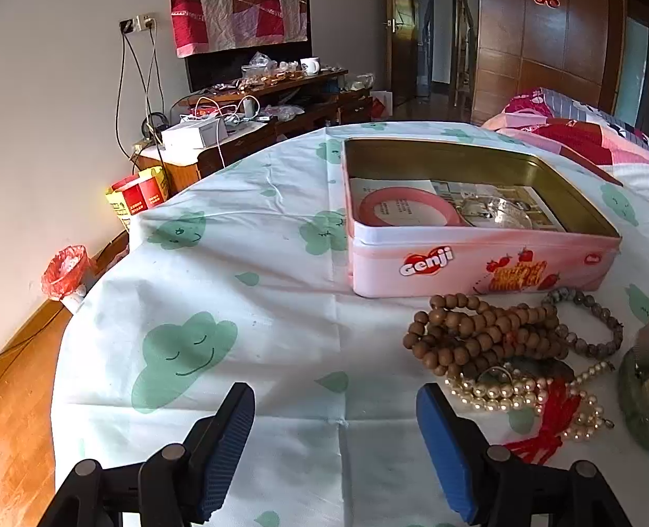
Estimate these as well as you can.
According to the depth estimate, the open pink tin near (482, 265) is 16.6 cm from the camera.
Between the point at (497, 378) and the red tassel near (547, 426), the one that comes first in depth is the red tassel near (547, 426).
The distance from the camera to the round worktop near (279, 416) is 11.9 cm.
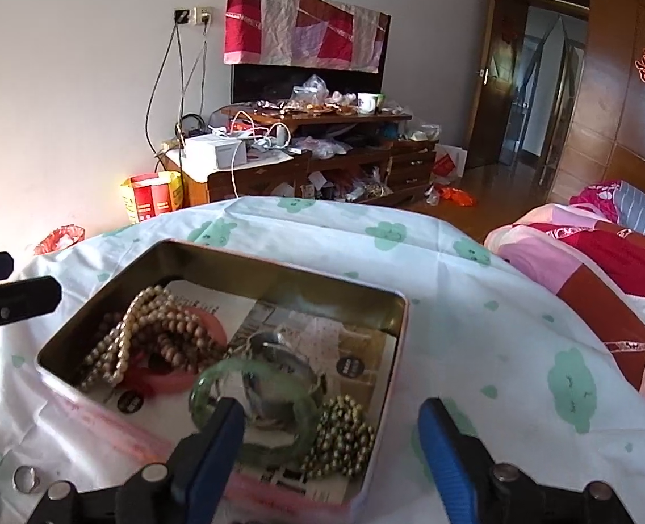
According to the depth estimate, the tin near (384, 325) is 24.2 cm from the camera.
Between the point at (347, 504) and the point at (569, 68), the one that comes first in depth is the point at (347, 504).
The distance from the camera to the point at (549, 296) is 29.7 cm.
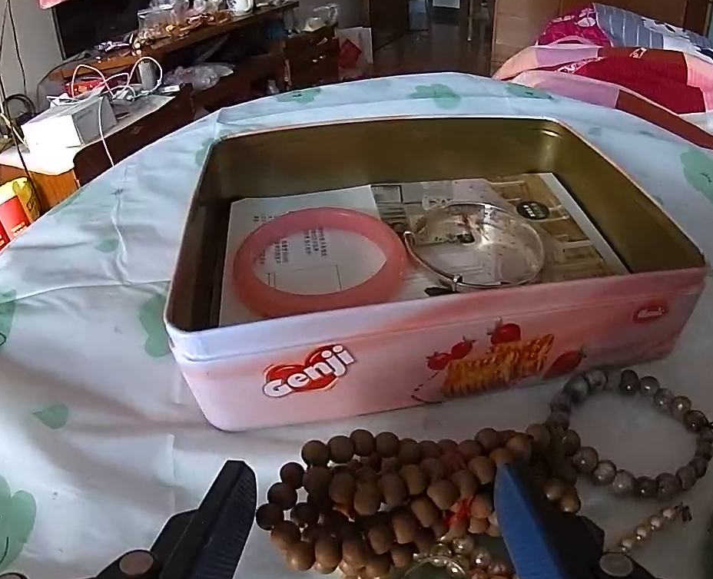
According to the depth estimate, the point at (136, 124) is 104.1 cm from the camera.
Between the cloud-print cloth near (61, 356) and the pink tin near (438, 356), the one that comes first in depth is the pink tin.
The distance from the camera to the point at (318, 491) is 11.1 cm.
